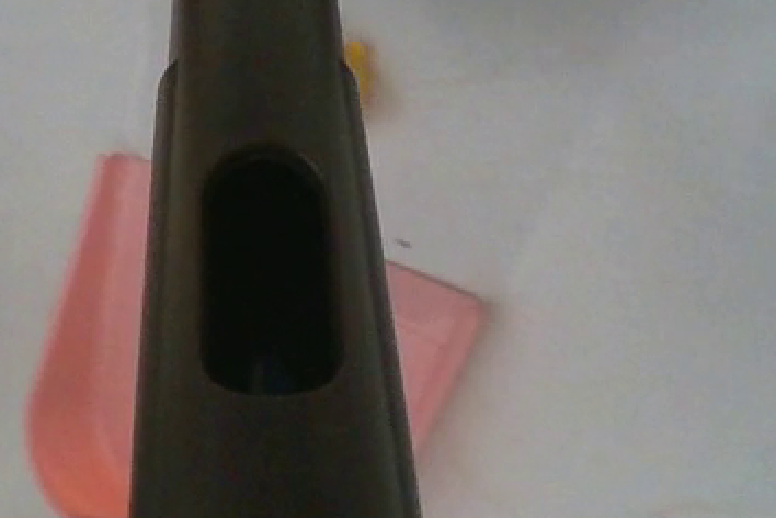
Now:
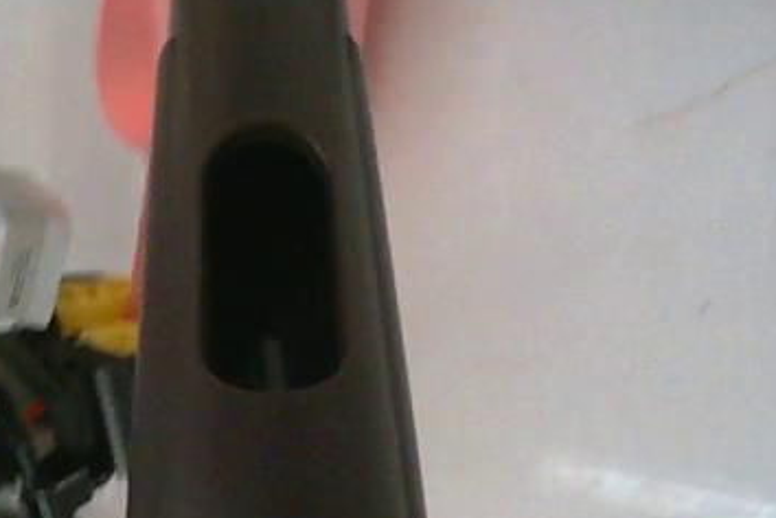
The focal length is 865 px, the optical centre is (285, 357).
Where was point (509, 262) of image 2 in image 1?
out of view
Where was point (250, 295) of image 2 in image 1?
moved
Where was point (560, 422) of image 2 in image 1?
out of view
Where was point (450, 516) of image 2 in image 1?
out of view
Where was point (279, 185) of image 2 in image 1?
moved
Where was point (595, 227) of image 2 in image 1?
out of view
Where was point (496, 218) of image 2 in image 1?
out of view
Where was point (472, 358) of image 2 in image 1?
out of view
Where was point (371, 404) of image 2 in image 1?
on the gripper
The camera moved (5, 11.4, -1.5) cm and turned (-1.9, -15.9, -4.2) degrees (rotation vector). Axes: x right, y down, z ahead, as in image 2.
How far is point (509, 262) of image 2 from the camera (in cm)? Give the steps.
Match in image 1: out of view, so can't triangulate
Estimated depth: about 27.1 cm
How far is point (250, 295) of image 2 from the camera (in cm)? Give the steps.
Match in image 1: it moved, so can't triangulate
Estimated depth: about 8.2 cm
